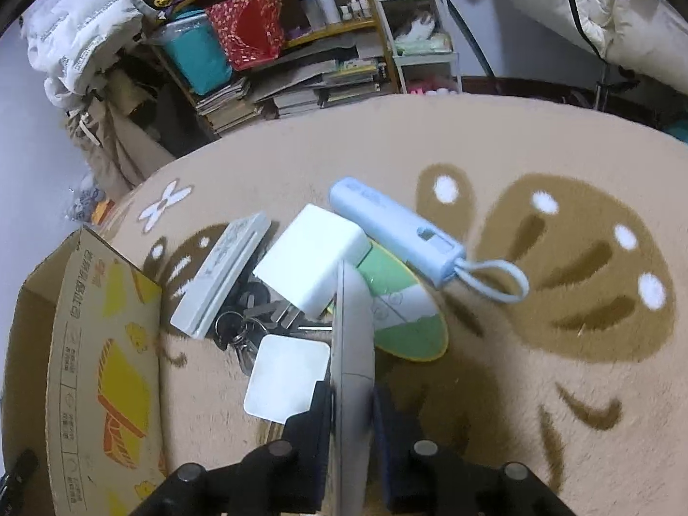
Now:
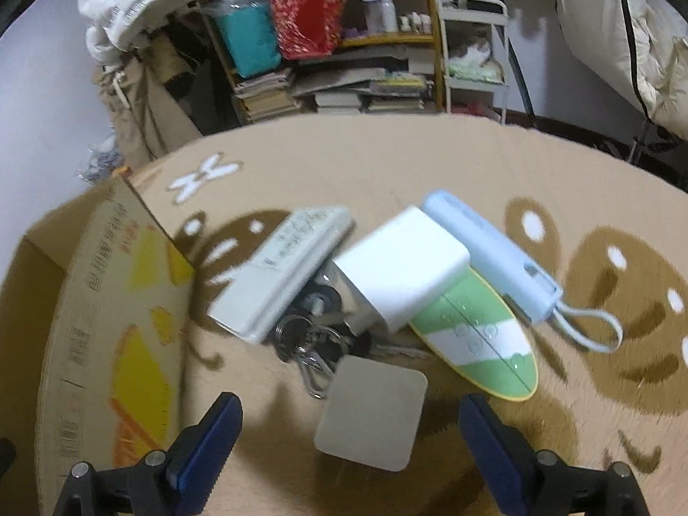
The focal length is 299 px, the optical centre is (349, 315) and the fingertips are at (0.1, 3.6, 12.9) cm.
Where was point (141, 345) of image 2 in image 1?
[120, 354]
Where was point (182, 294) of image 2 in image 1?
[151, 310]
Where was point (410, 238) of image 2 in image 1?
[307, 231]
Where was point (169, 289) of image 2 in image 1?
[140, 307]
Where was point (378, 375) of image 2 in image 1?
[289, 349]
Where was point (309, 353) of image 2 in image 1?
[244, 341]
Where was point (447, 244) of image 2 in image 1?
[338, 229]
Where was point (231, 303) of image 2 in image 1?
[182, 310]
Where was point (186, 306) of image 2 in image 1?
[157, 319]
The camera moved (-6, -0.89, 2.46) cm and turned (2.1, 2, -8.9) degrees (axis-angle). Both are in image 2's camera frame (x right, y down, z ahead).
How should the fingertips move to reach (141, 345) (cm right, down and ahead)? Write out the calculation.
Match in image 1: (120, 354)
Lens distortion: too large to triangulate
Estimated depth ≈ 14.3 cm
Right of the camera ≈ -12.1 cm
Down from the camera ≈ 1.8 cm
Offset = (right, down, depth) − fingertips = (-12.1, 1.8, 14.3) − (0.1, 3.6, 12.9) = (-12.2, -1.8, 1.4) cm
Would closing now pinch that exact spot? no
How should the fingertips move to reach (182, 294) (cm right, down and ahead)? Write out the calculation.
Match in image 1: (151, 310)
Lens distortion: too large to triangulate
Estimated depth ≈ 19.8 cm
Right of the camera ≈ -12.4 cm
Down from the camera ≈ -1.5 cm
Offset = (right, down, depth) − fingertips = (-12.4, -1.5, 19.8) − (0.1, 3.6, 12.9) = (-12.5, -5.1, 6.9) cm
Would closing now pinch that exact spot? no
